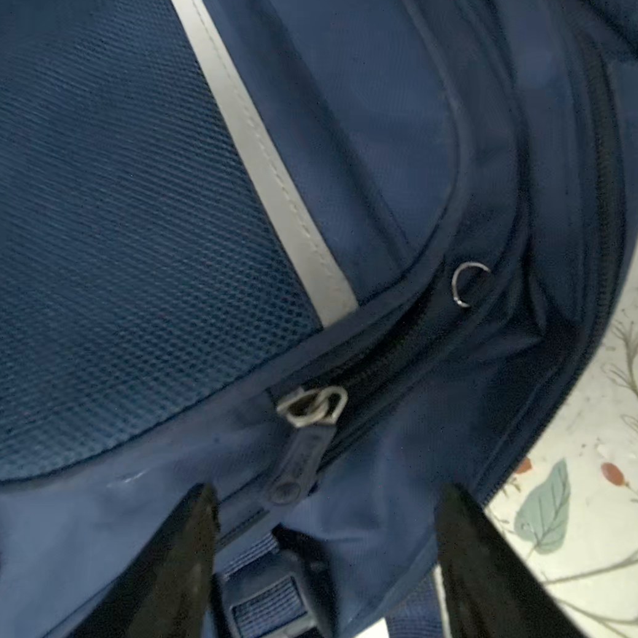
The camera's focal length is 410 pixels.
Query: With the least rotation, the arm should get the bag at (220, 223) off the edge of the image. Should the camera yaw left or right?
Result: right
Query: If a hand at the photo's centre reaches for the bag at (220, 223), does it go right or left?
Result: left
